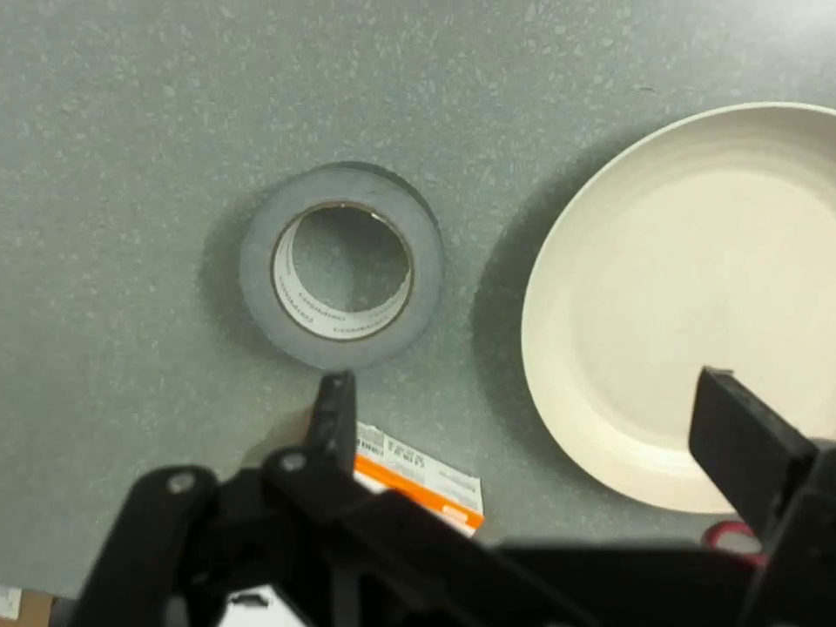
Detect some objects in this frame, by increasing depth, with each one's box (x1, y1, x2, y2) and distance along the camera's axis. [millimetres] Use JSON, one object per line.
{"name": "gray duct tape roll", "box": [239, 164, 443, 369], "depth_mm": 378}
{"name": "orange and white box", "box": [354, 423, 484, 536], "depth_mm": 412}

